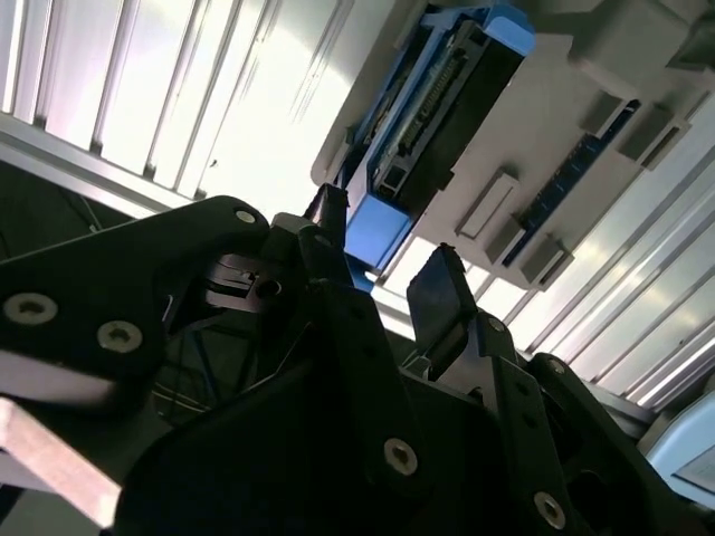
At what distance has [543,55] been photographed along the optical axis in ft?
0.92

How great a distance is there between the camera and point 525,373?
0.318 ft

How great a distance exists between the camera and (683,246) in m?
0.36

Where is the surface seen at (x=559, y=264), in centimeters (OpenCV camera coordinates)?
(15.2, -0.1, 33.0)

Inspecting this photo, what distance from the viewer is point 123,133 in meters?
0.32

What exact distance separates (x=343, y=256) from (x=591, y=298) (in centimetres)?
34.3

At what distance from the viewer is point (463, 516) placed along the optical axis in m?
0.07

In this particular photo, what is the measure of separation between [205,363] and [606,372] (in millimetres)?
1052

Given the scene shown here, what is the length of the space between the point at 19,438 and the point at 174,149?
29.6 centimetres

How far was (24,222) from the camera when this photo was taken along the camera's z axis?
1.25 metres

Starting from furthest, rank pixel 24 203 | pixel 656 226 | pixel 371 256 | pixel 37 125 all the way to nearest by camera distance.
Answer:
pixel 24 203 → pixel 656 226 → pixel 37 125 → pixel 371 256

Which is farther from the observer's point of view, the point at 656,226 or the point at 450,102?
the point at 656,226

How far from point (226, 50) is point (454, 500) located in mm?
302

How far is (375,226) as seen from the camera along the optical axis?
17.5 cm

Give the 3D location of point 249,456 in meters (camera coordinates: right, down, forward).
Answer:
(-0.015, 0.027, 0.063)

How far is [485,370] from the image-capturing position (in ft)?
0.32

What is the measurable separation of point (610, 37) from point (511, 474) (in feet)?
0.51

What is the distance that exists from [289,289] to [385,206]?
0.250 ft

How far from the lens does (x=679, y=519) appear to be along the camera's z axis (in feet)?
0.27

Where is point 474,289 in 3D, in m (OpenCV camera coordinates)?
(0.102, 0.020, 0.380)

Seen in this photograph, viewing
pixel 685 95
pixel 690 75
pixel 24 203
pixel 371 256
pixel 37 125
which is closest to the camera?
pixel 371 256

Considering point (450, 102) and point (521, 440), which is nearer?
point (521, 440)
